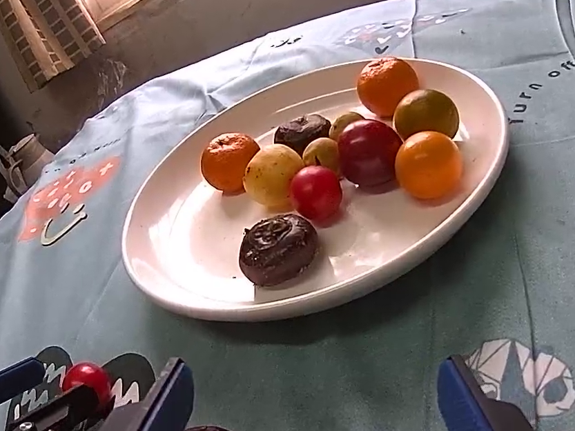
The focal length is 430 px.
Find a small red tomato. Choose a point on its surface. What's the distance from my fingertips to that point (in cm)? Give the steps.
Where the fingertips would meet: at (321, 371), depth: about 12.9 cm
Small red tomato: at (314, 188), depth: about 22.7 cm
Forward = object depth - fingertip depth = 22.7 - 12.9 = 9.8 cm
Right of the fingertips: about -0.3 cm
Down from the fingertips: about -7.2 cm
Total distance = sqrt(forward^2 + right^2 + down^2) = sqrt(9.8^2 + (-0.3)^2 + (-7.2)^2) = 12.2 cm
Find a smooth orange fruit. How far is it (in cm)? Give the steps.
Position in the image: (429, 160)
Edges: (429, 131), (429, 199)
Span in pixels = 199 - 131 = 68 px
Real span: about 3.5 cm
Distance = focal length * real span / span in pixels = 430 * 3.5 / 68 = 22.1 cm
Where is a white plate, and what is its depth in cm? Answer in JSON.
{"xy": [183, 232], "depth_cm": 28.3}
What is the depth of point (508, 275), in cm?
17.2
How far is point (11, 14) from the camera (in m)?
0.802
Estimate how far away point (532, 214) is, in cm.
18.6
